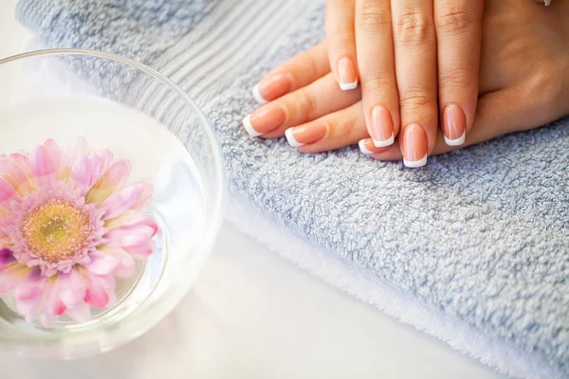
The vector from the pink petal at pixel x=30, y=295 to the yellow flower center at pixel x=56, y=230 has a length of 2.6 cm.
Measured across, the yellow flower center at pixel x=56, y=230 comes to 2.5 cm.
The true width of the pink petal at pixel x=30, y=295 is 0.9 cm.
